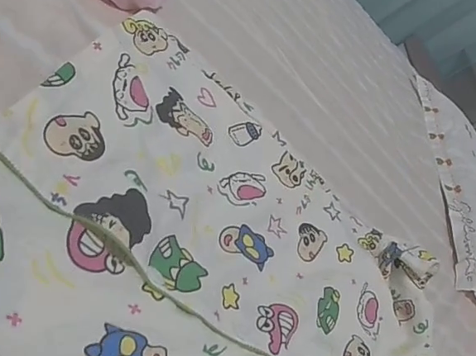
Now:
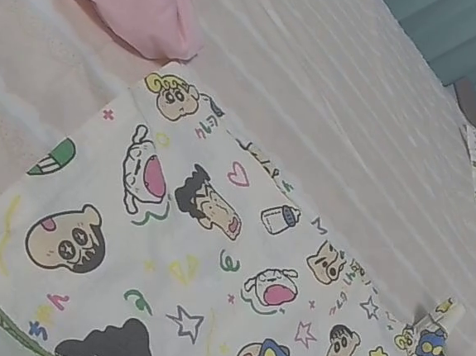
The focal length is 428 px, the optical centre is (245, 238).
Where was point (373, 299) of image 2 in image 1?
[335, 205]
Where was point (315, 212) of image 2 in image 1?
[275, 128]
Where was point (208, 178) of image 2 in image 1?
[181, 98]
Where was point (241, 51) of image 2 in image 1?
[198, 5]
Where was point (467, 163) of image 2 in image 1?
[418, 108]
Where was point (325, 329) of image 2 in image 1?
[294, 224]
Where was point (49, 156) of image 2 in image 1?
[55, 74]
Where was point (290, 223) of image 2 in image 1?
[253, 136]
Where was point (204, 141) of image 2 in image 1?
[175, 71]
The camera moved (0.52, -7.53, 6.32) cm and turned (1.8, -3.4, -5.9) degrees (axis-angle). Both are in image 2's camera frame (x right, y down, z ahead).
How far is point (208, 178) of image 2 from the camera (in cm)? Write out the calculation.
Match in image 1: (181, 98)
Lens distortion: too large to triangulate
Depth by eye ≈ 32.5 cm
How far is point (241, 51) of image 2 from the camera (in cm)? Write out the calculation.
Match in image 1: (198, 5)
Lens distortion: too large to triangulate
Depth by eye ≈ 43.3 cm
